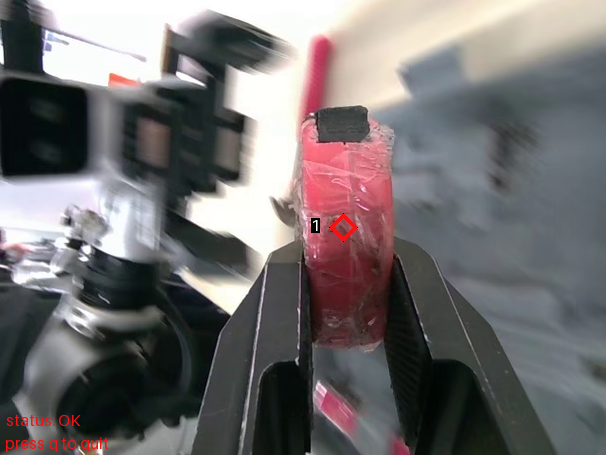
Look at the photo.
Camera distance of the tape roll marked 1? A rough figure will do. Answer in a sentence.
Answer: Relative to the camera, the tape roll marked 1 sits at a depth of 71 millimetres.
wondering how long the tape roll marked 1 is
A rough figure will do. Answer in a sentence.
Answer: The span of the tape roll marked 1 along its longest direction is 52 millimetres.
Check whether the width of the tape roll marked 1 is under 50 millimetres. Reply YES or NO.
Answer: YES.
